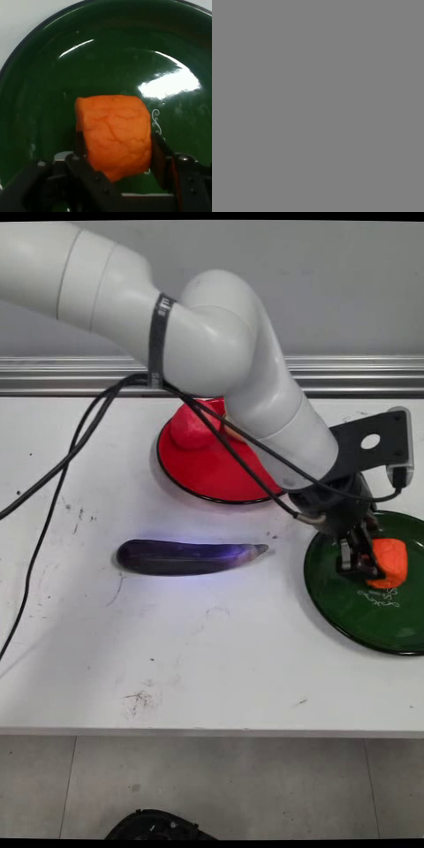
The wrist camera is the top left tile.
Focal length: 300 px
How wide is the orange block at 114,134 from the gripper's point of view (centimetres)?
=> 4.1 centimetres
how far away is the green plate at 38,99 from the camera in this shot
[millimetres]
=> 259 millimetres
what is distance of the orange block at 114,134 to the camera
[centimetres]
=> 17.8 centimetres
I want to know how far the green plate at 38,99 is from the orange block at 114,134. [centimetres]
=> 9.9 centimetres
